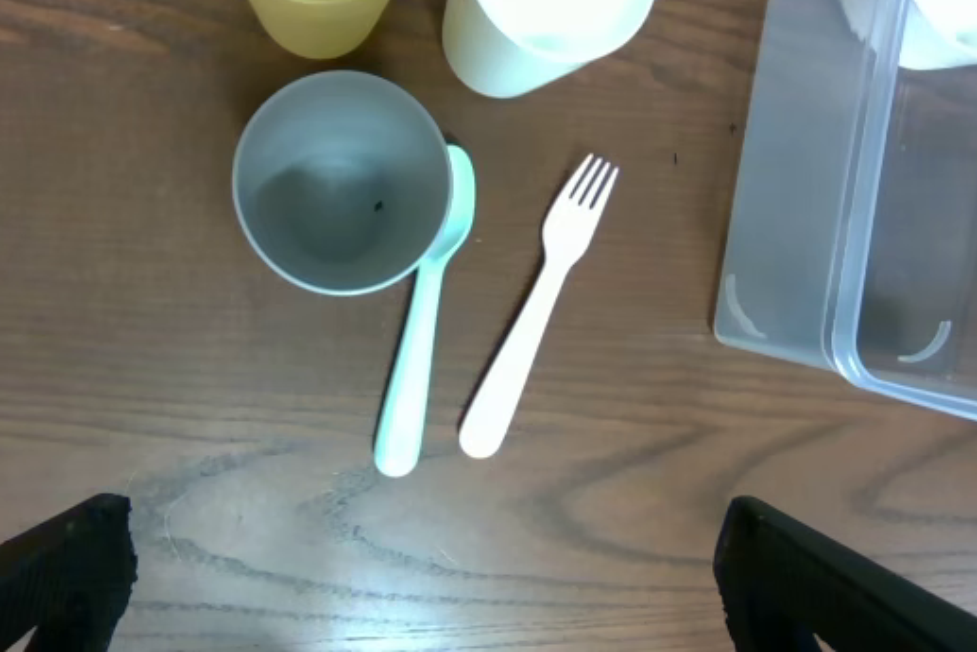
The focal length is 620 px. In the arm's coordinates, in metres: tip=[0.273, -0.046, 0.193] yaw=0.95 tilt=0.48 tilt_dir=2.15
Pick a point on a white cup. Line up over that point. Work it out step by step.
White cup: at (535, 21)
Going straight down, the gripper lands at: (334, 379)
Offset right in the image ≈ 0.065 m
Offset up in the image ≈ 0.138 m
Image right, in the arm's axes = (cos(yaw), sin(yaw)) = (cos(0.95), sin(0.95)) = (0.582, 0.813)
Image up, in the arm's axes = (-sin(yaw), cos(yaw)) = (-0.813, 0.582)
Move = offset right × image right + offset up × image up = 0.065 × (0.582, 0.813) + 0.138 × (-0.813, 0.582) = (-0.074, 0.133) m
New position = tip + move = (0.273, -0.046) + (-0.074, 0.133) = (0.199, 0.087) m
Length of the move = √((-0.074)² + 0.133²) = 0.152 m
Lined up before moving (within 0.02 m)? 0.152 ≥ 0.02, so no
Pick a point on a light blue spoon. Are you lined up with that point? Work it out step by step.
Light blue spoon: at (405, 403)
Going straight down, the gripper lands at: (334, 379)
Offset right in the image ≈ 0.034 m
Offset up in the image ≈ -0.011 m
Image right, in the arm's axes = (cos(yaw), sin(yaw)) = (cos(0.95), sin(0.95)) = (0.582, 0.813)
Image up, in the arm's axes = (-sin(yaw), cos(yaw)) = (-0.813, 0.582)
Move = offset right × image right + offset up × image up = 0.034 × (0.582, 0.813) + (-0.011) × (-0.813, 0.582) = (0.029, 0.021) m
New position = tip + move = (0.273, -0.046) + (0.029, 0.021) = (0.302, -0.025) m
Length of the move = √(0.029² + 0.021²) = 0.036 m
Lined up (within 0.02 m)? 0.036 ≥ 0.02, so no
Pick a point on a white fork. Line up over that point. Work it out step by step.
White fork: at (573, 216)
Going straight down, the gripper lands at: (334, 379)
Offset right in the image ≈ 0.118 m
Offset up in the image ≈ 0.082 m
Image right, in the arm's axes = (cos(yaw), sin(yaw)) = (cos(0.95), sin(0.95)) = (0.582, 0.813)
Image up, in the arm's axes = (-sin(yaw), cos(yaw)) = (-0.813, 0.582)
Move = offset right × image right + offset up × image up = 0.118 × (0.582, 0.813) + 0.082 × (-0.813, 0.582) = (0.002, 0.144) m
New position = tip + move = (0.273, -0.046) + (0.002, 0.144) = (0.275, 0.098) m
Length of the move = √(0.002² + 0.144²) = 0.144 m
Lined up before moving (within 0.02 m)? 0.144 ≥ 0.02, so no
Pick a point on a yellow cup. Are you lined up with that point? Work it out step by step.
Yellow cup: at (318, 8)
Going straight down, the gripper lands at: (334, 379)
Offset right in the image ≈ -0.012 m
Offset up in the image ≈ 0.142 m
Image right, in the arm's axes = (cos(yaw), sin(yaw)) = (cos(0.95), sin(0.95)) = (0.582, 0.813)
Image up, in the arm's axes = (-sin(yaw), cos(yaw)) = (-0.813, 0.582)
Move = offset right × image right + offset up × image up = -0.012 × (0.582, 0.813) + 0.142 × (-0.813, 0.582) = (-0.122, 0.073) m
New position = tip + move = (0.273, -0.046) + (-0.122, 0.073) = (0.151, 0.027) m
Length of the move = √((-0.122)² + 0.073²) = 0.142 m
Lined up (within 0.02 m)? 0.142 ≥ 0.02, so no
